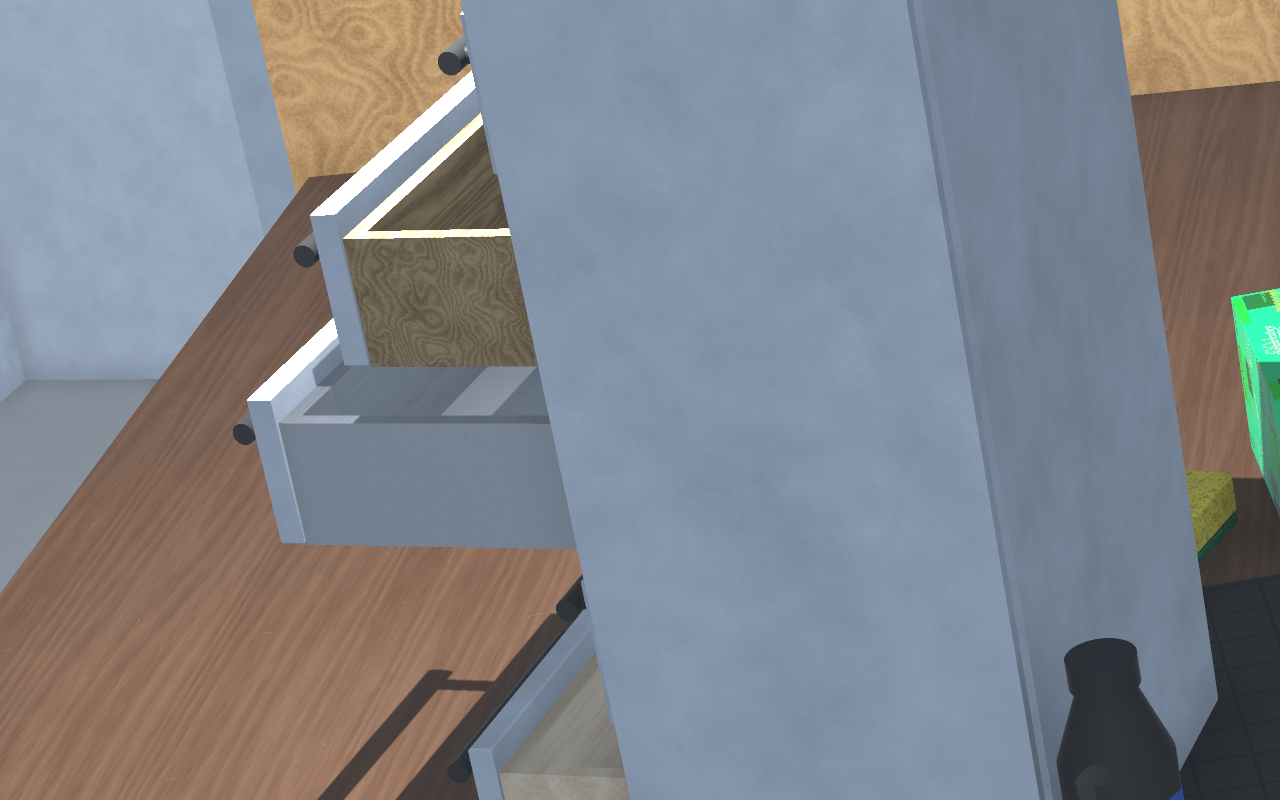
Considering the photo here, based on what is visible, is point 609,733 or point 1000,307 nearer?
point 1000,307

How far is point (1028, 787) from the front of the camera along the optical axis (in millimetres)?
1708

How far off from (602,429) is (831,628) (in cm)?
12.7

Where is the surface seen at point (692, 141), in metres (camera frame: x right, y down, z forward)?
(0.021, -0.104, 1.633)

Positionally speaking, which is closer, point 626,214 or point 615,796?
point 626,214

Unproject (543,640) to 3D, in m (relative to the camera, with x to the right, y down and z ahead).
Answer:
(-0.050, 0.125, 2.122)

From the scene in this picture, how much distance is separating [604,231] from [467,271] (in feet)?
0.28

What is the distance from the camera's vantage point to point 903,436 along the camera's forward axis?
1656 mm

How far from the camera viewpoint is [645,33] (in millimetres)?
1619

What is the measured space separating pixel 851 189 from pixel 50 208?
357.0cm

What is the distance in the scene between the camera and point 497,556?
7.303ft

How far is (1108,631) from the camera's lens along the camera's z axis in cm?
178.0

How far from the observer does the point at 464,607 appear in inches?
85.64

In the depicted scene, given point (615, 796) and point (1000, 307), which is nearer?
point (1000, 307)

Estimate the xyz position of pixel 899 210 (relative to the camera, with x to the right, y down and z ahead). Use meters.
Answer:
(0.102, -0.075, 1.610)

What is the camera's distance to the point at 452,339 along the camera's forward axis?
174.5 cm

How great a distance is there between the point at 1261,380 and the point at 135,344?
10.543 ft

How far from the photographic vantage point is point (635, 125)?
164.0cm

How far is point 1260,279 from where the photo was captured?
237.9 cm

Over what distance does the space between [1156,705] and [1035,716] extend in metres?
0.16

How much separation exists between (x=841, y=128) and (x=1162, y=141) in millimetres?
1040
